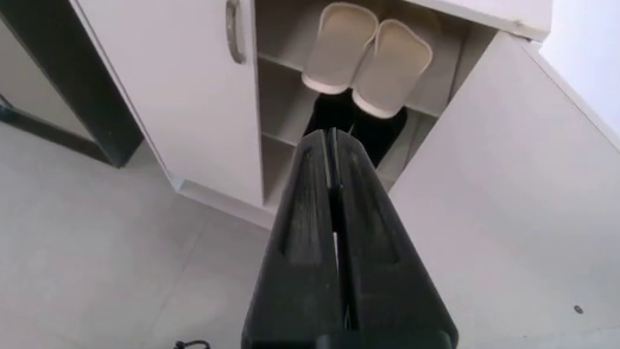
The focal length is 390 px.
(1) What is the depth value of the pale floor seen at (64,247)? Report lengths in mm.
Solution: Approximately 1027 mm.
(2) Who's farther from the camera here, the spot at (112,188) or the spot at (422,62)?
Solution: That's the spot at (112,188).
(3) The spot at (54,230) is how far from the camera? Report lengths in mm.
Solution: Maybe 1046 mm.
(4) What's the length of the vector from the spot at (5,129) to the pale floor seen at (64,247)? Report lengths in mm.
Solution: Around 436 mm, point to point.
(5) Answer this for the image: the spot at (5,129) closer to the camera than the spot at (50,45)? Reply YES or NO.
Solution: NO
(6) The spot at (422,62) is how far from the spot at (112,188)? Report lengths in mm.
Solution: Straight line: 919 mm.
